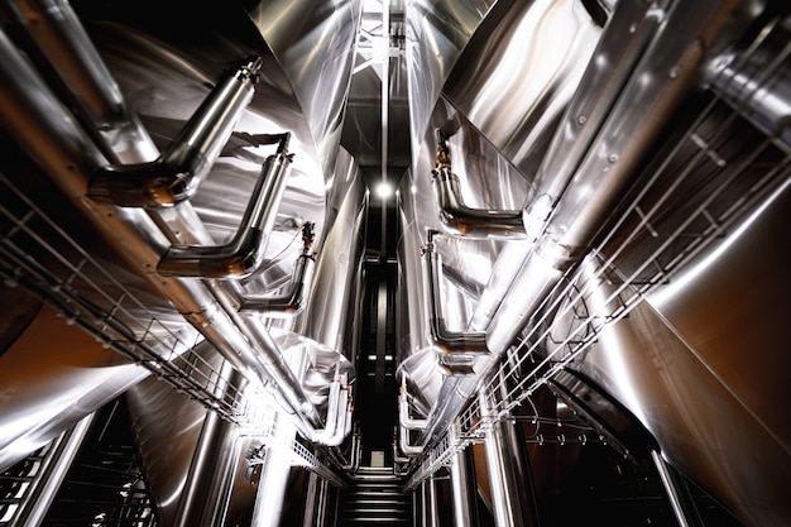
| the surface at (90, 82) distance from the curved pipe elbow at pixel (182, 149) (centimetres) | 33.2 |
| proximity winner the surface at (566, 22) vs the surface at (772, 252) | surface at (772, 252) |
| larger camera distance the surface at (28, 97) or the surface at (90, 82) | surface at (90, 82) |
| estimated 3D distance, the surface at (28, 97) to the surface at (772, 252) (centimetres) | 198.7 |
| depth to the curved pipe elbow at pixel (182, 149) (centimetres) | 114.9 |
